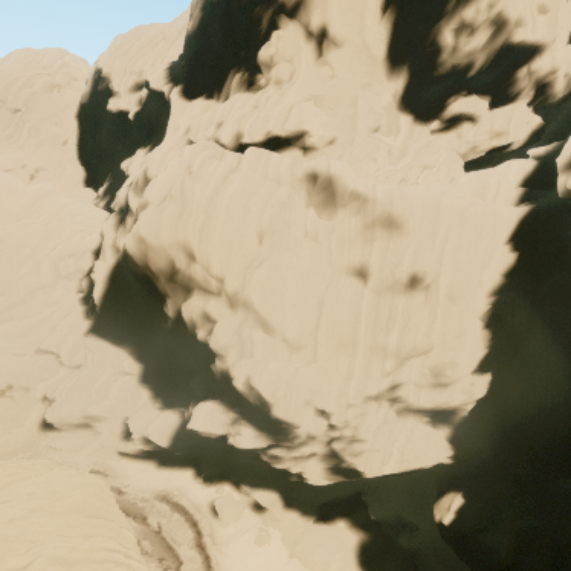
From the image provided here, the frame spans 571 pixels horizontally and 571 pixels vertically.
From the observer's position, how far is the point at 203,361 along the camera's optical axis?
85.8 ft

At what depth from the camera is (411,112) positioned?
31.6m

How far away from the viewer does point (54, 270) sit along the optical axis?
3392cm

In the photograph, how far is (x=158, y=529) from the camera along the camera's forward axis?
24.7 m

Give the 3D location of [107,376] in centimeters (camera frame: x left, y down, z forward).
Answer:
(1004, 509, 2911)

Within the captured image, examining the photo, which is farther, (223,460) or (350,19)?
(223,460)

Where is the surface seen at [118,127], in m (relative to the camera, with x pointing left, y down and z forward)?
(14.48, -13.93, 43.00)

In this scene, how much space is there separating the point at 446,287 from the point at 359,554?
14107 mm

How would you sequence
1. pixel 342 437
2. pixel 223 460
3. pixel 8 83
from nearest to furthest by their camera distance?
pixel 342 437
pixel 223 460
pixel 8 83

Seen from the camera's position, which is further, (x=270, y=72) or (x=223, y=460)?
(x=223, y=460)

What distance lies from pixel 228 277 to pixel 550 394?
1436cm

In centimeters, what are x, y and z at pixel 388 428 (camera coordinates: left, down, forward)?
(-475, 642, 2237)

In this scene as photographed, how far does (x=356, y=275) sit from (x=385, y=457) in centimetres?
822

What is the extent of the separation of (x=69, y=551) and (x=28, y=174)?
41.4m

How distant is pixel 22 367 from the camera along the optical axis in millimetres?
29161

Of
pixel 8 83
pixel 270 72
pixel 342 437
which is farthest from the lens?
pixel 8 83

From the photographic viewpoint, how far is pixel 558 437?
699 inches

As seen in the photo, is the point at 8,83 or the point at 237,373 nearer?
the point at 237,373

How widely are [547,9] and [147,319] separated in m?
30.3

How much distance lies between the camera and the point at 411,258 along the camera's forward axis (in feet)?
70.0

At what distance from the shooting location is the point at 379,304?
22.3 meters

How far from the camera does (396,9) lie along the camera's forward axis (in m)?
25.6

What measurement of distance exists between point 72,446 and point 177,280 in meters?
11.5
